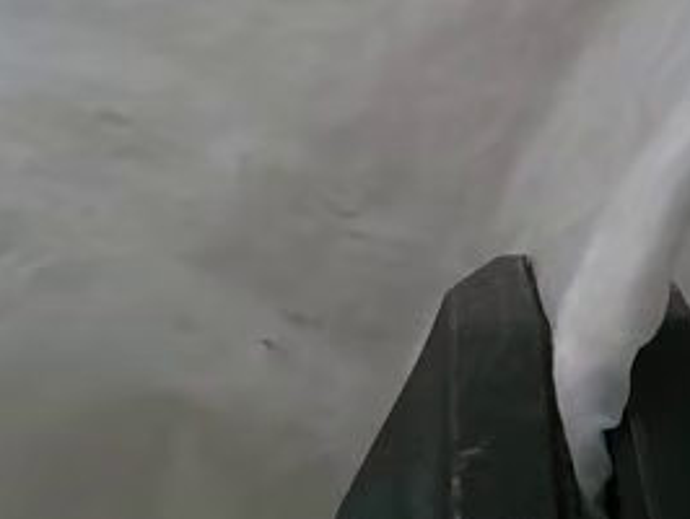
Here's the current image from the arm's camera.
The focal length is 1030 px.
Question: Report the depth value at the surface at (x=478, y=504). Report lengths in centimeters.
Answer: The camera is 6.1 cm from the surface at (x=478, y=504).

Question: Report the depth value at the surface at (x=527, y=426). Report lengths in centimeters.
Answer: The camera is 6.4 cm from the surface at (x=527, y=426).

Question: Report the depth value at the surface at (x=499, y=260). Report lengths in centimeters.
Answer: The camera is 8.0 cm from the surface at (x=499, y=260).

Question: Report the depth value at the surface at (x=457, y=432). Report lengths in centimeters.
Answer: The camera is 6.5 cm from the surface at (x=457, y=432).

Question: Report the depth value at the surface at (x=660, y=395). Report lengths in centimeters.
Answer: The camera is 6.5 cm from the surface at (x=660, y=395).

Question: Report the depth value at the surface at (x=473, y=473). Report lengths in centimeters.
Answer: The camera is 6.2 cm from the surface at (x=473, y=473).

